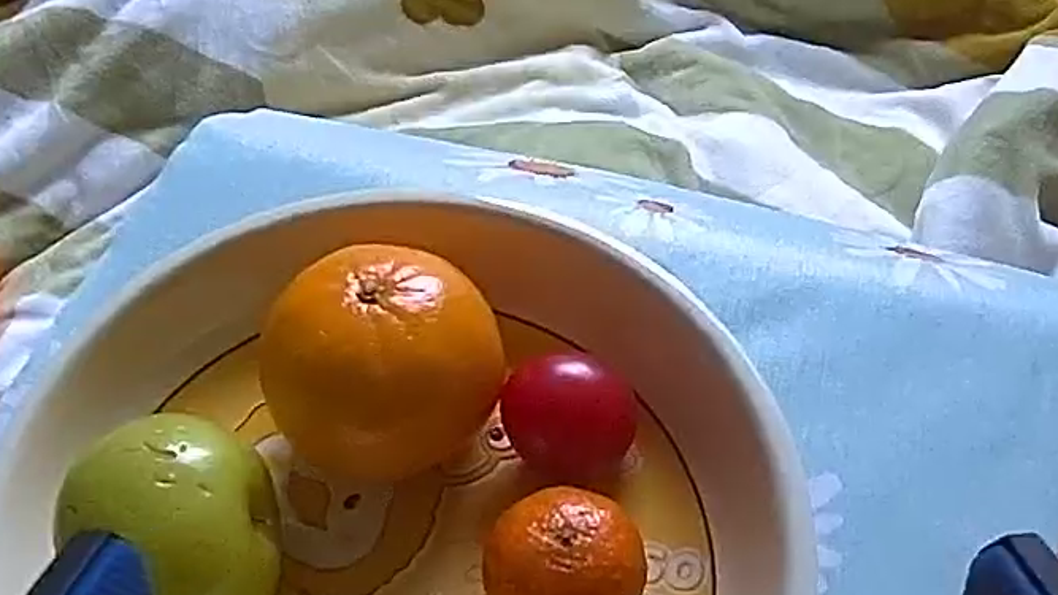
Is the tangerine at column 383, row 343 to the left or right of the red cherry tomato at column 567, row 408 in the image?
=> Left.
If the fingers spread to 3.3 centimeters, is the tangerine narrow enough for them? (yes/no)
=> No.
